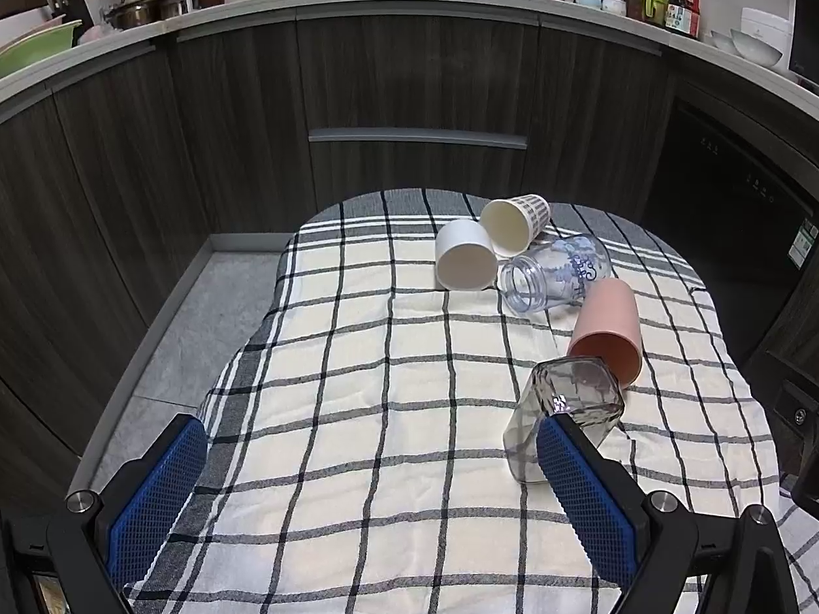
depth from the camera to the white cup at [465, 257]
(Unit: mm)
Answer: 410
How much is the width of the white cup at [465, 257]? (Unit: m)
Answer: 0.064
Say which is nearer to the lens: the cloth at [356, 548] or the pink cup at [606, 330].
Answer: cloth
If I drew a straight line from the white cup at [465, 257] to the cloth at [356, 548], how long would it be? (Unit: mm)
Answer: 297
